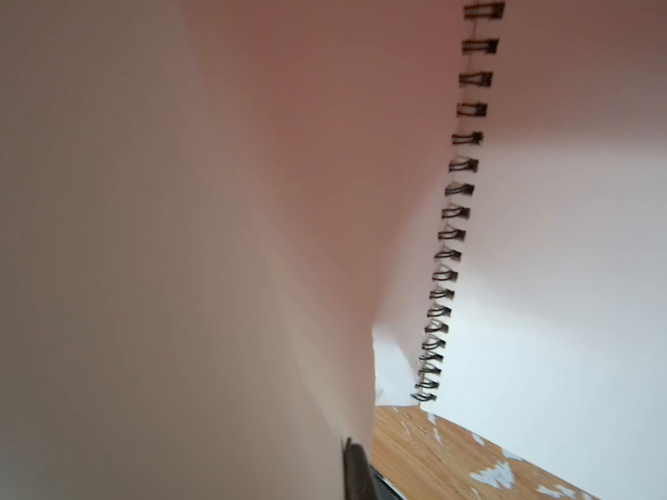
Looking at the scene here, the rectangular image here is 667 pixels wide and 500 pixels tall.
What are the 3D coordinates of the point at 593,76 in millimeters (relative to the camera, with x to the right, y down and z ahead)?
(80, -50, 108)

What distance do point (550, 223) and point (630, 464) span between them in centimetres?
10.6

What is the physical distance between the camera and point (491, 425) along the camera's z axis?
0.189 metres

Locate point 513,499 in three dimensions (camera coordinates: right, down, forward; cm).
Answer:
(10.8, 14.1, 20.2)

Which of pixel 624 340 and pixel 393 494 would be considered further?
pixel 393 494

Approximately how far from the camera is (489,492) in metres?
0.215

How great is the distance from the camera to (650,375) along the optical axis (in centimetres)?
12.2

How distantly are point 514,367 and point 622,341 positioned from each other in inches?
1.88

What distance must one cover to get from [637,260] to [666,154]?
0.032 meters

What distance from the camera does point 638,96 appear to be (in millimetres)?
102

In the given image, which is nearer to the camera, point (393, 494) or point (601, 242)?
point (601, 242)

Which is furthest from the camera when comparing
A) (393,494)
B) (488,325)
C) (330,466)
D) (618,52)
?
(393,494)

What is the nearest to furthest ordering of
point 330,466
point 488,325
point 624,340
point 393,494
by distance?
point 330,466, point 624,340, point 488,325, point 393,494

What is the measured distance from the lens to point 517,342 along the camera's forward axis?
0.504ft

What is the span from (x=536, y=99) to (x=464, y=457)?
20.1 cm

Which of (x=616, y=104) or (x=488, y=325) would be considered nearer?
(x=616, y=104)

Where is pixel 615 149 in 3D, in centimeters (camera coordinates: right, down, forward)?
(8.9, -2.9, 10.9)

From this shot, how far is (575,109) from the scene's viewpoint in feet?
0.371

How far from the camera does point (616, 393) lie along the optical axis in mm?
134

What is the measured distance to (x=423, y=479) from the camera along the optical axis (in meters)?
0.268

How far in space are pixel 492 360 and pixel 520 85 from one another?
11.4 centimetres

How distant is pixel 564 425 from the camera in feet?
0.514

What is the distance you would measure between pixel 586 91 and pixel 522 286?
0.225 ft
